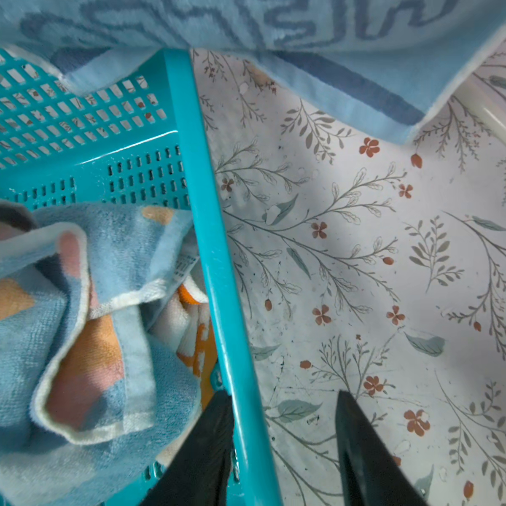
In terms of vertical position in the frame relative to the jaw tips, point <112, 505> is further down.
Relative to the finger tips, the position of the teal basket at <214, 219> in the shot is higher.
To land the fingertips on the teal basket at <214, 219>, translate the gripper 1.2 inches to the left, 1.7 inches up and 2.1 inches forward.
